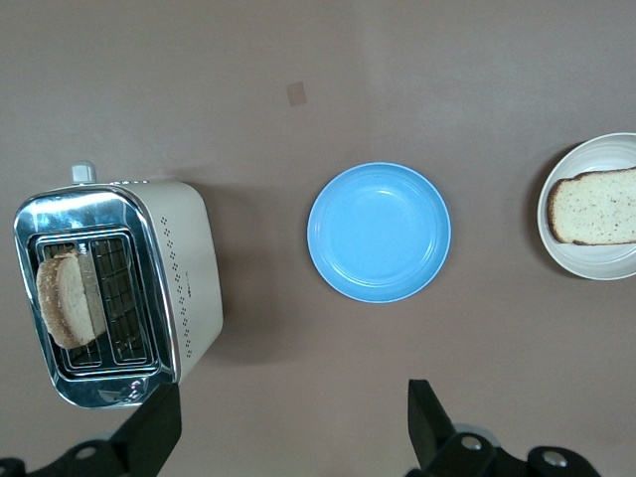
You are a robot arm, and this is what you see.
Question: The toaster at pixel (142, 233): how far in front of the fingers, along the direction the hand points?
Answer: approx. 23.4 centimeters

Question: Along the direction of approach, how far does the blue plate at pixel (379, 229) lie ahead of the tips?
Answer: approx. 39.3 centimeters

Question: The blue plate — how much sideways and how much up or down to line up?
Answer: right by 9.2 centimeters; up by 4.8 centimeters

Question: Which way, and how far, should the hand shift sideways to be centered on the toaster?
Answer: left by 17.3 centimeters

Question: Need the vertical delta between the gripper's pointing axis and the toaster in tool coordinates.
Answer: up by 5.2 centimeters

